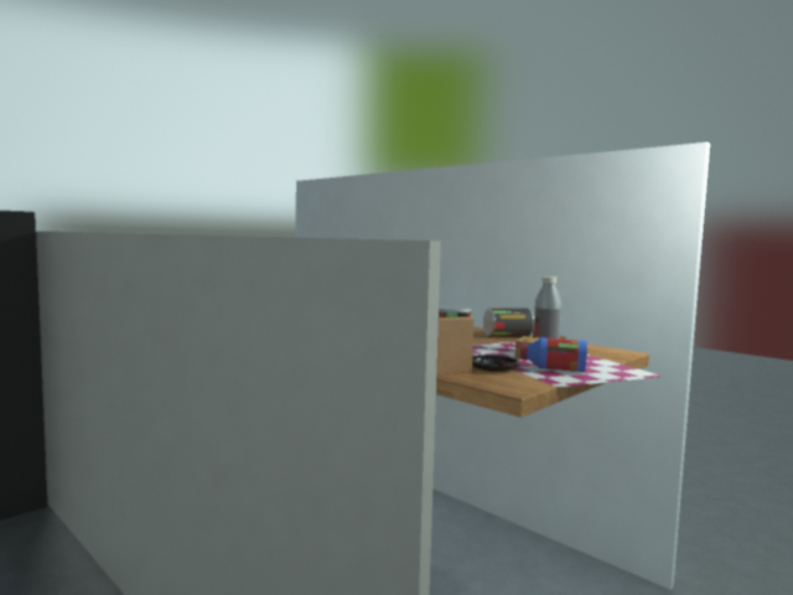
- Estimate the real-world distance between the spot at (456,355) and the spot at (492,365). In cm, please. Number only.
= 6.7
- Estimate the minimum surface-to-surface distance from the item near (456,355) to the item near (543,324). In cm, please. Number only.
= 24.3
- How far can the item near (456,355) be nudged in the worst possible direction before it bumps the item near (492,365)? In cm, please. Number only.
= 0.8
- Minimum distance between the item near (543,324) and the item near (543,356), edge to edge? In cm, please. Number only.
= 10.9
